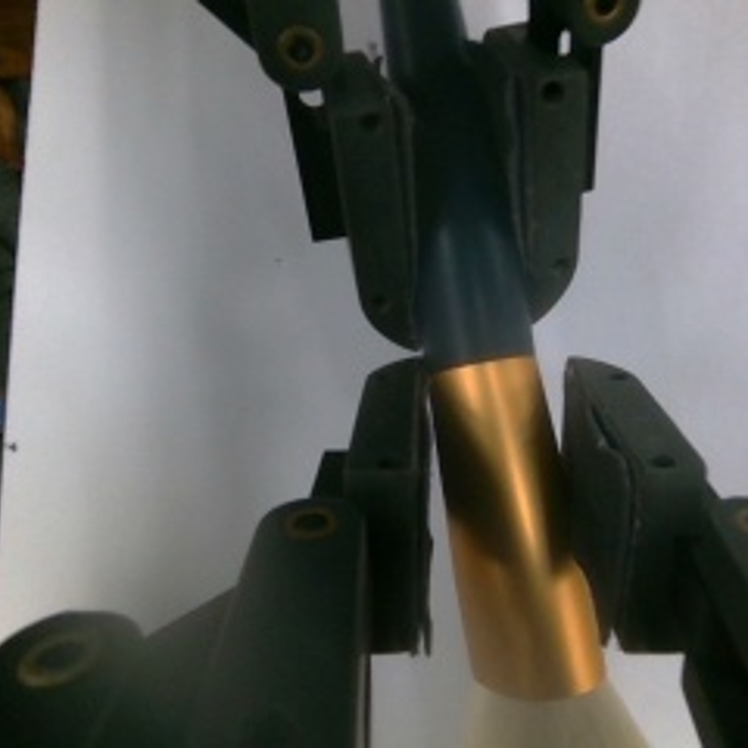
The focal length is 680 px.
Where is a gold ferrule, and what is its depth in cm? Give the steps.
Position in the image: (525, 599)
Edges: (478, 366), (544, 700)
Span in pixels = sqrt((544 - 478)**2 + (700 - 366)**2) = 340 px
Physical span ~ 4.1 cm
Depth = focal length * physical span / span in pixels = 680 * 4.1 / 340 = 8.2 cm
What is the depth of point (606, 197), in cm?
15.7
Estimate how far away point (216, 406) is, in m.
0.16
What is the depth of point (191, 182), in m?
0.17
